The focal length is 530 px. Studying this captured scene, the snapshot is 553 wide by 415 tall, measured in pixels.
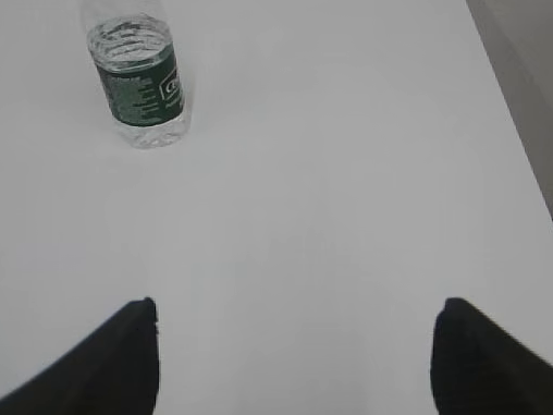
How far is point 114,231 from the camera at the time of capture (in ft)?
1.322

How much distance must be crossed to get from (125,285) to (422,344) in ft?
0.673

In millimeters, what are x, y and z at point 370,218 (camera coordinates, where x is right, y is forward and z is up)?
(73, 408, -8)

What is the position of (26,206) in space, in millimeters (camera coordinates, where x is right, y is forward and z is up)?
(-189, 417, 1)

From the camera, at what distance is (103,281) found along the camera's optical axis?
378mm

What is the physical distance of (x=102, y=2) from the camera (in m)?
0.367

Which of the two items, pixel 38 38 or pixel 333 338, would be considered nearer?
pixel 333 338

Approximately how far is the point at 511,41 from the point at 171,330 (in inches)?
26.58

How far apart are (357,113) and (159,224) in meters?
0.201

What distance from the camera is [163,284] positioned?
376 mm

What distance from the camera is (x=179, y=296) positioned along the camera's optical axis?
370 mm

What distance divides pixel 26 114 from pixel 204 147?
6.27 inches

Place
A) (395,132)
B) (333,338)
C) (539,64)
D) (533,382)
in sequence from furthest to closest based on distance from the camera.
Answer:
(539,64) > (395,132) > (333,338) > (533,382)

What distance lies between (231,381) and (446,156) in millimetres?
254

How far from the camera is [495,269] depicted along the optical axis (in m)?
0.381

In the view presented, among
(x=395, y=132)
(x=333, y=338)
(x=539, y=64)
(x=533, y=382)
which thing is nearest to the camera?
(x=533, y=382)

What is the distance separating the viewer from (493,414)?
0.087 meters

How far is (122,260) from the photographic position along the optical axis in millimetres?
387

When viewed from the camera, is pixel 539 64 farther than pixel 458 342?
Yes

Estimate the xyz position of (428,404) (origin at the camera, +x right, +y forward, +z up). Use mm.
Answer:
(93, 324, -120)

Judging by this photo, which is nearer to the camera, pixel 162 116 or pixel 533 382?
pixel 533 382

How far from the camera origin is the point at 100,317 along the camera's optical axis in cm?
36.2
